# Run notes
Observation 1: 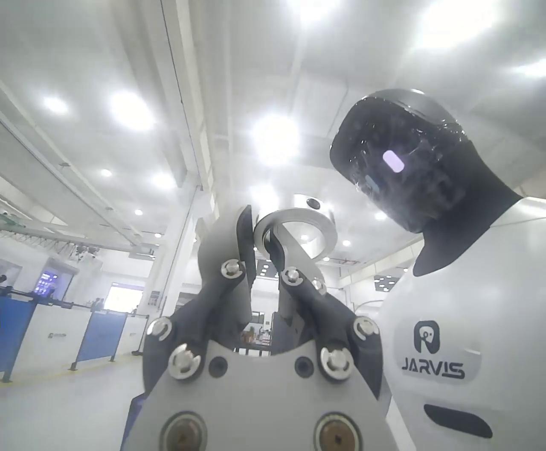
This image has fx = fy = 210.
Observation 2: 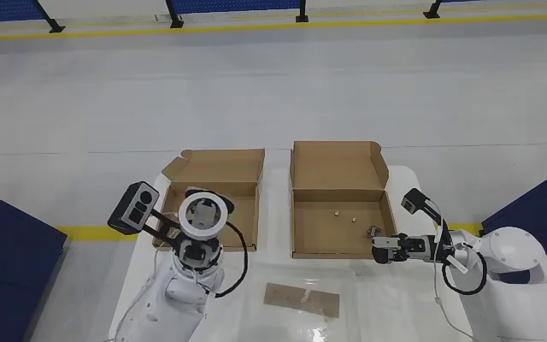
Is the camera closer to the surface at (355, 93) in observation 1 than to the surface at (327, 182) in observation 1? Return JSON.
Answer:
{"value": true}
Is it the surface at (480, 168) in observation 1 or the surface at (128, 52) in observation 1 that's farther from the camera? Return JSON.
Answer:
{"value": "surface at (128, 52) in observation 1"}
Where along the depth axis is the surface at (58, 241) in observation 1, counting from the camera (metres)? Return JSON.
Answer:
{"value_m": 5.69}
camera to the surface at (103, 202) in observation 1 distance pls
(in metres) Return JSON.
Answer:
{"value_m": 5.15}
